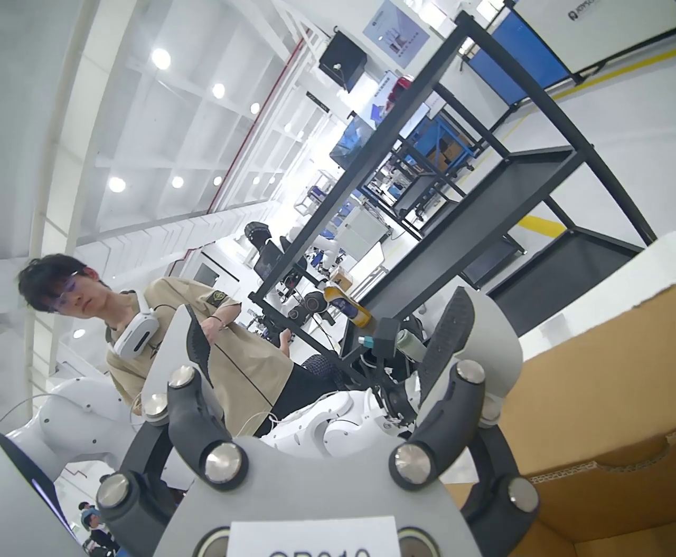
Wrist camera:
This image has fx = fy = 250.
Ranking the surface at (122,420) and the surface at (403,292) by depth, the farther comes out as the surface at (403,292).
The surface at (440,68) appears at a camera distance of 18.5 inches.
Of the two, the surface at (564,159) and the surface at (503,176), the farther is the surface at (503,176).
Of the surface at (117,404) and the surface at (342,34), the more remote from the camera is the surface at (342,34).
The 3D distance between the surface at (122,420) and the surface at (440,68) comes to 33.8 inches.
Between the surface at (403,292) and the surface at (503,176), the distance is 17.5 inches.
